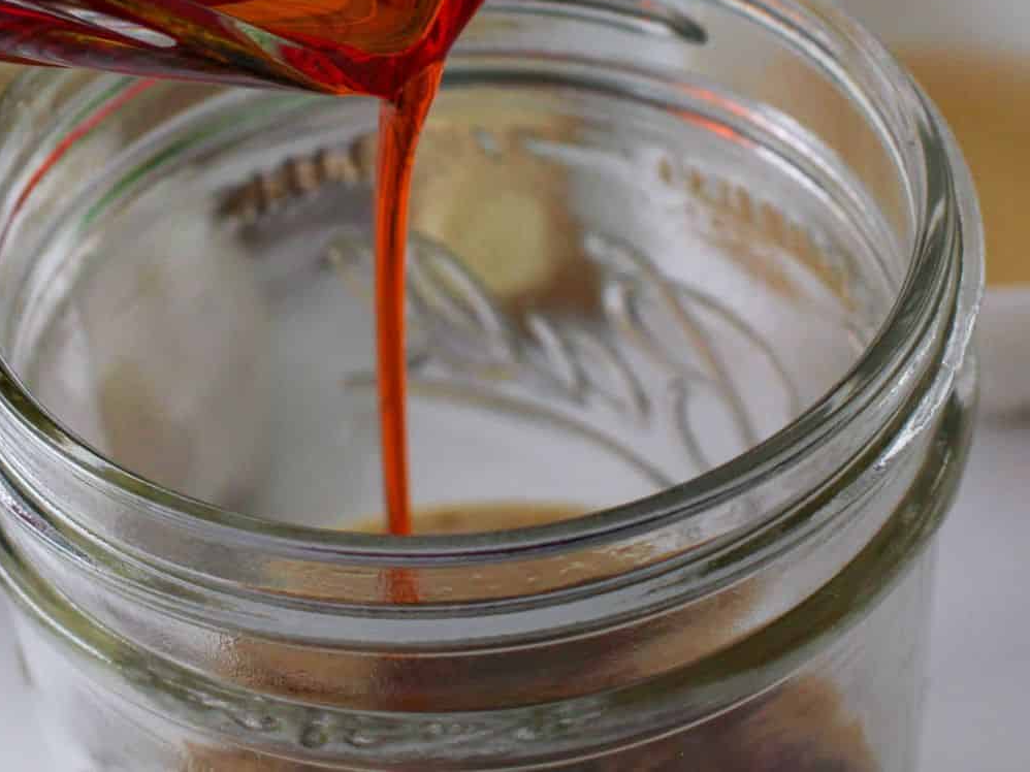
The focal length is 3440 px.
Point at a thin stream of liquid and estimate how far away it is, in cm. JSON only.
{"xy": [392, 277], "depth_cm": 26.5}
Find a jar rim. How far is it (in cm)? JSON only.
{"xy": [688, 499], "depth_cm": 22.6}
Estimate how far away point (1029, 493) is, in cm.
31.9
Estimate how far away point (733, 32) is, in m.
0.28
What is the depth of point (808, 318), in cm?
28.6
